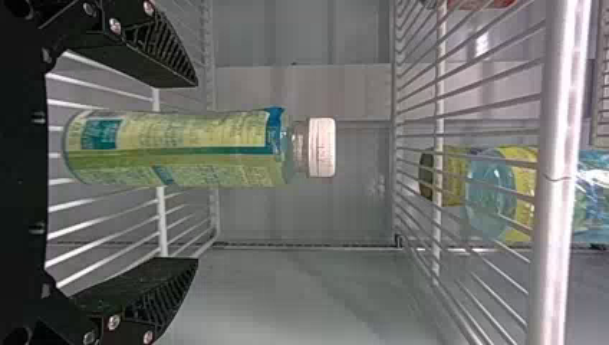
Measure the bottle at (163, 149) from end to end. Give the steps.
Real span ≈ 17.5 cm
Opposite edges: (65, 151), (333, 146)
Span in pixels = √((333 − 65)² + (151 − 146)²) = 268 px
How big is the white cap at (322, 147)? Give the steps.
Real span ≈ 3.8 cm
Opposite edges: (322, 118), (322, 176)
Span in pixels = 176 − 118 = 58 px
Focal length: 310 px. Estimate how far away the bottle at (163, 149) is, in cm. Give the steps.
Depth = focal length × real span / span in pixels = 310 × 17.5 / 268 = 20.2 cm
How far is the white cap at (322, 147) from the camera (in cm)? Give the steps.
Depth = focal length × real span / span in pixels = 310 × 3.8 / 58 = 20.3 cm
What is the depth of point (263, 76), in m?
0.471
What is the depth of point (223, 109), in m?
0.481
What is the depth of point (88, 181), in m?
0.214
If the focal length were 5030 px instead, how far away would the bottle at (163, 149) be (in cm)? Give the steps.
Depth = focal length × real span / span in pixels = 5030 × 17.5 / 268 = 328.5 cm
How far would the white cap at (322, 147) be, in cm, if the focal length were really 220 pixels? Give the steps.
Depth = focal length × real span / span in pixels = 220 × 3.8 / 58 = 14.4 cm
